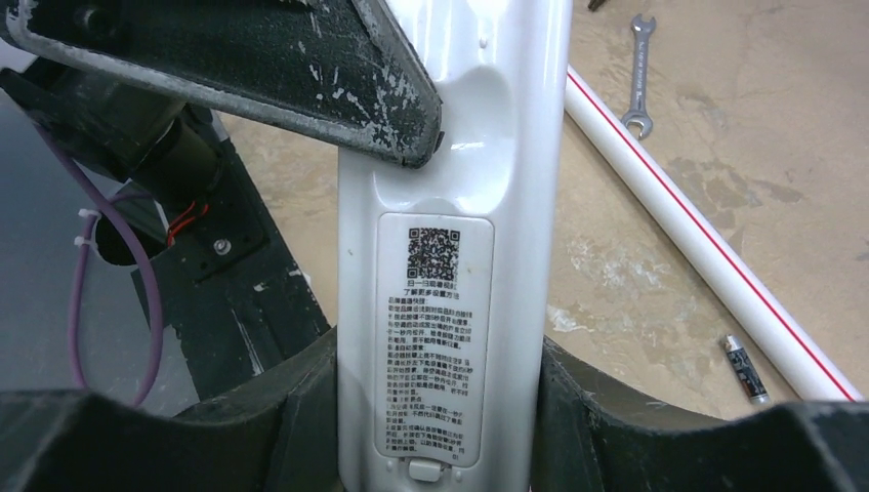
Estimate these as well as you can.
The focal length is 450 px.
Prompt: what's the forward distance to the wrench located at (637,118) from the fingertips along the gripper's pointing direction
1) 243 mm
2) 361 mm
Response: 1)

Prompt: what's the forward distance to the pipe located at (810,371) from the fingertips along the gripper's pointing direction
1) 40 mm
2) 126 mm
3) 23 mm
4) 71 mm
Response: 1)

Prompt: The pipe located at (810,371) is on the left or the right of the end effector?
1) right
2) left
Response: 1)

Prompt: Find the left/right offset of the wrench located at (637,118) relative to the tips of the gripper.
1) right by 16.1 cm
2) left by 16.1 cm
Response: 1)

